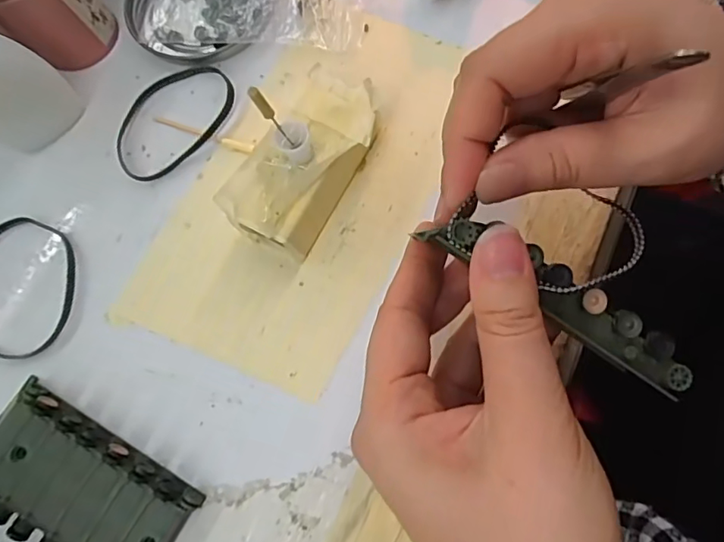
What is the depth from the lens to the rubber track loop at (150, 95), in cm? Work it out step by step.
Edge pixels: (118, 164), (225, 74)
Real size parallel to the image plane ≈ 7.3 cm
Size in pixels = √((225 − 118)² + (164 − 74)²) = 140 px
Focal length ≈ 540 px
Distance from the camera = focal length × real size ÷ size in pixels = 540 × 7.3 ÷ 140 = 28.2 cm
